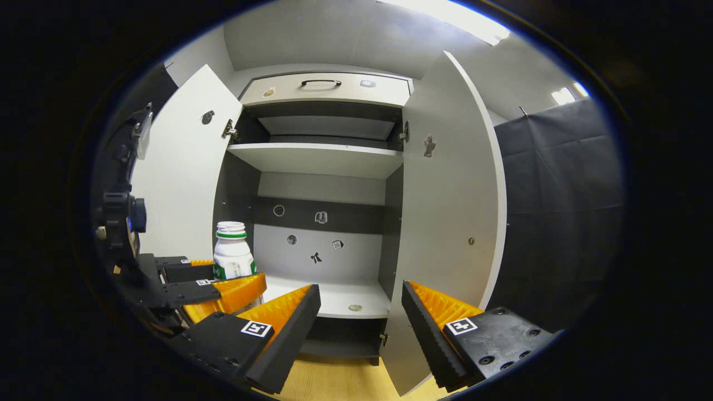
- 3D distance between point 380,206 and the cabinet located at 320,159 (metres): 0.286
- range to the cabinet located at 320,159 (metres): 0.461
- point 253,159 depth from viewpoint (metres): 0.464
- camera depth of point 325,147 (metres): 0.394
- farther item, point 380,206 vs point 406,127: point 380,206
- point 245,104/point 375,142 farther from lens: point 375,142
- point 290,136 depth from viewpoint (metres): 0.633
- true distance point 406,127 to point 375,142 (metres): 0.298
